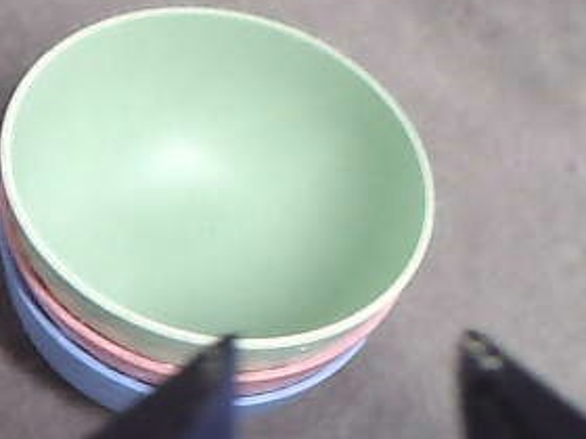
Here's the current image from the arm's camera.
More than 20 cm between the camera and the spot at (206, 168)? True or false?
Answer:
true
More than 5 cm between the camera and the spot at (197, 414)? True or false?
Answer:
true
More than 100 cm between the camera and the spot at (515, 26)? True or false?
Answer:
false
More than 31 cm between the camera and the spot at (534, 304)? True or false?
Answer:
true
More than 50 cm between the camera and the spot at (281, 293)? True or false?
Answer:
false
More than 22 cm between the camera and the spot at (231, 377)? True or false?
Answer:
false
